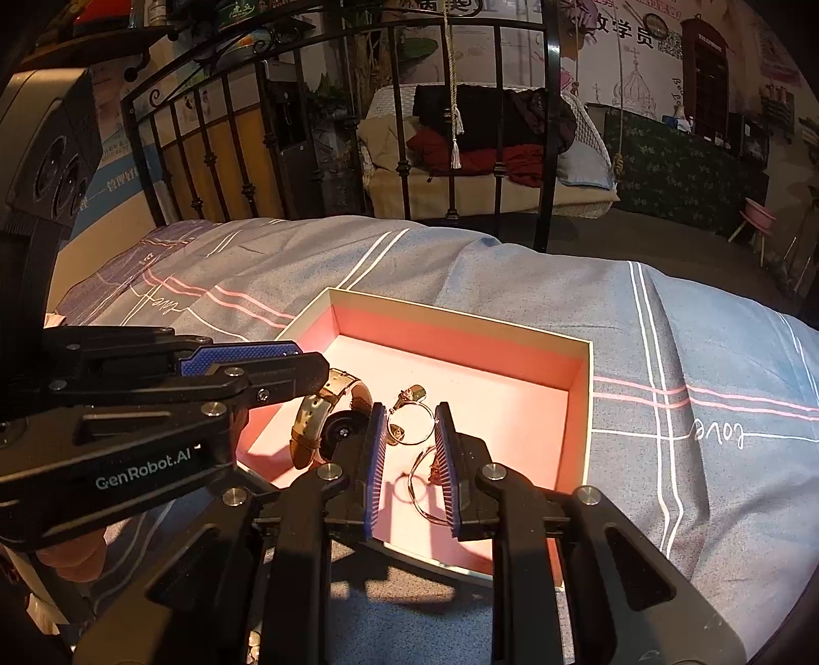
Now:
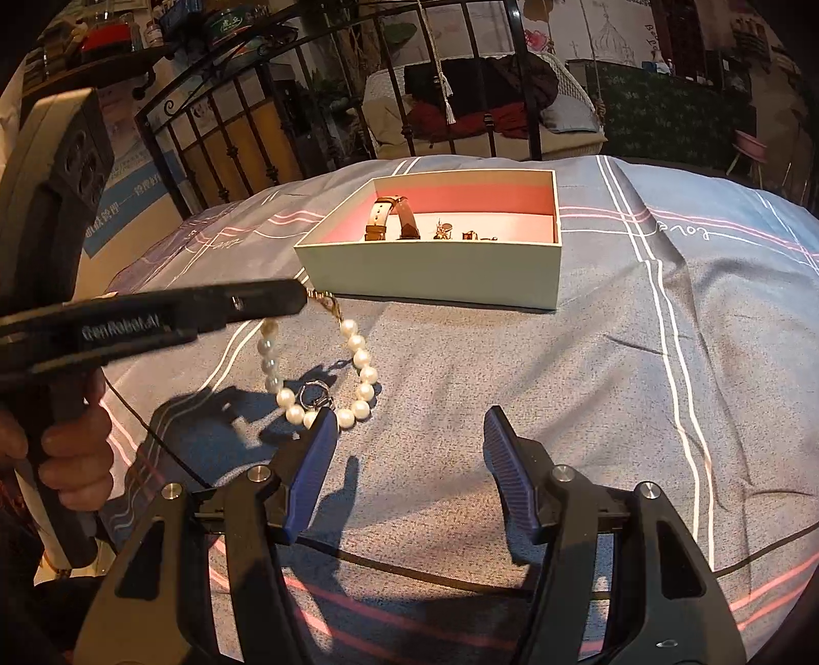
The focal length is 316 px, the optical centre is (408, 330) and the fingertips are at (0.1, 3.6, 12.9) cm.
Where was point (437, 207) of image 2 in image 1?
[412, 345]
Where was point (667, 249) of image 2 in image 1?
[695, 476]
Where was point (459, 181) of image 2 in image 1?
[450, 325]
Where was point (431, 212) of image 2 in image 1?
[402, 350]
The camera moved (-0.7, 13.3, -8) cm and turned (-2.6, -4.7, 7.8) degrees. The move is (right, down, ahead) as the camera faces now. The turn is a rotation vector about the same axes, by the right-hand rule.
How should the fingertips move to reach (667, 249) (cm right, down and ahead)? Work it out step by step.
In image 1: (695, 476)
Lens distortion: too large to triangulate
Depth ≈ 19.0 cm
Right of the camera ≈ 21.6 cm
Down from the camera ≈ -6.7 cm
From the fingertips = (right, down, depth) - fingertips = (21.6, -6.7, 19.0) - (0.1, 3.6, 12.9) = (21.5, -10.3, 6.1) cm
Between the fingers? no
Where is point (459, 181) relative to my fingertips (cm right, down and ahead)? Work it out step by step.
In image 1: (450, 325)
Lens distortion: too large to triangulate
Depth ≈ 29.3 cm
Right of the camera ≈ 5.3 cm
Down from the camera ≈ -15.2 cm
From the fingertips = (right, down, depth) - fingertips = (5.3, -15.2, 29.3) - (0.1, 3.6, 12.9) = (5.2, -18.8, 16.4) cm
Between the fingers? no
